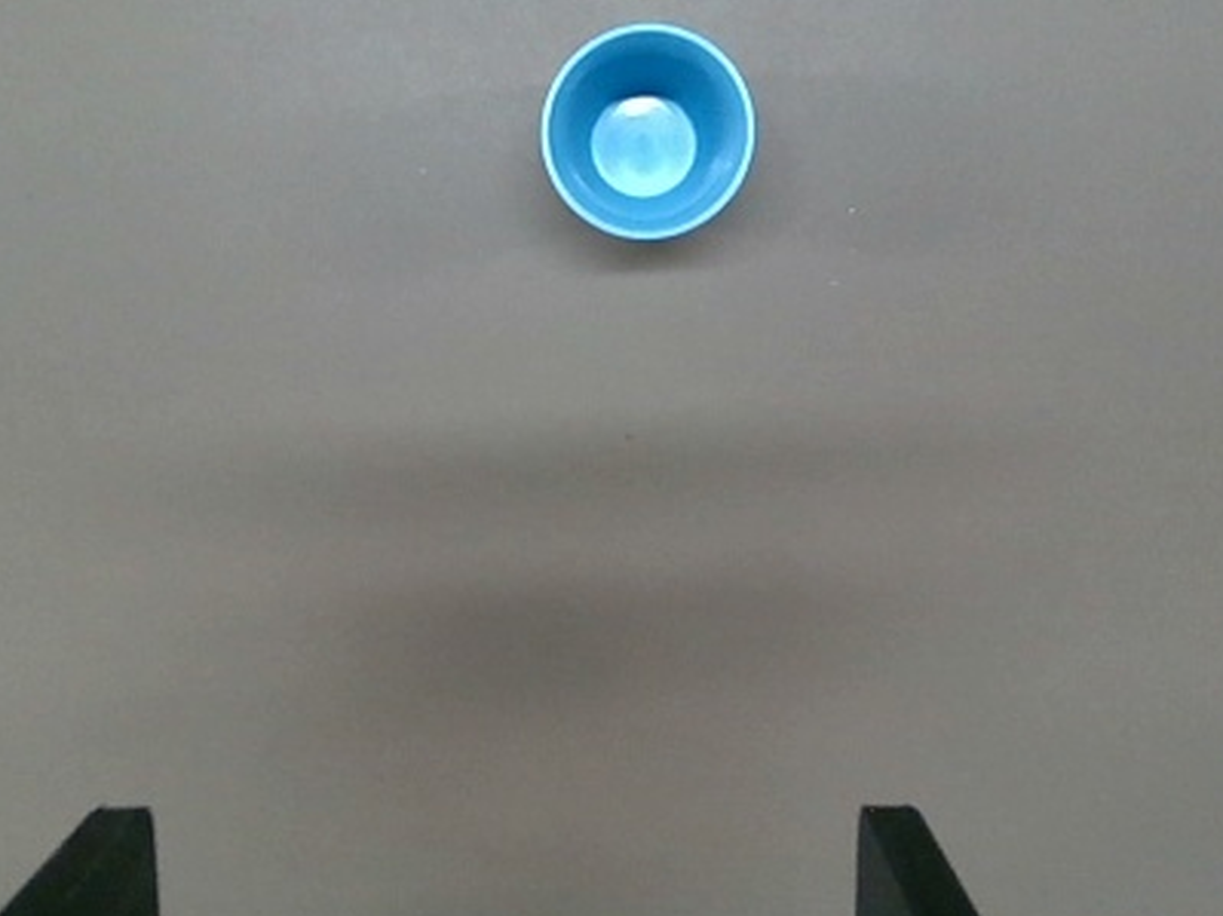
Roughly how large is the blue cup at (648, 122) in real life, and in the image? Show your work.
Physical size ~ 8.9 cm
Endpoints: (648, 26), (648, 237)
Apparent size = 237 - 26 = 211 px
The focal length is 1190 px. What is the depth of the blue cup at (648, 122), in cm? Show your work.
Depth = focal length * physical size / apparent size = 1190 * 8.9 / 211 = 50.2 cm
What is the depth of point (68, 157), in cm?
55.3
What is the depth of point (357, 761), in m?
0.60
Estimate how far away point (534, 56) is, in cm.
54.2
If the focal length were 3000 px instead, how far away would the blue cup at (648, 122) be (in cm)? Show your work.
Depth = focal length * physical size / apparent size = 3000 * 8.9 / 211 = 126.5 cm
